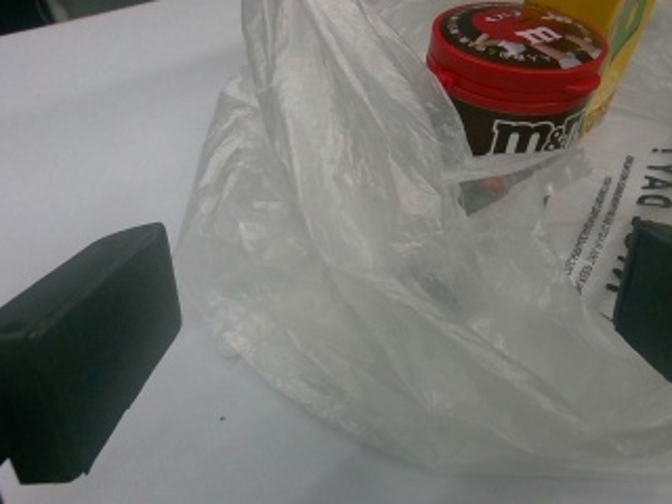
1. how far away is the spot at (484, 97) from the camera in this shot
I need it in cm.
15.5 centimetres
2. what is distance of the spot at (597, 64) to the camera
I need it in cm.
15.0 centimetres
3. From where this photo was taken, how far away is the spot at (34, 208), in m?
0.215 metres
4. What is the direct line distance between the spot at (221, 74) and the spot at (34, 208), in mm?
148 millimetres
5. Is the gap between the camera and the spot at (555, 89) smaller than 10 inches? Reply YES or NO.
YES
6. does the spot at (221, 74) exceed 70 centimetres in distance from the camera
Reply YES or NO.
NO
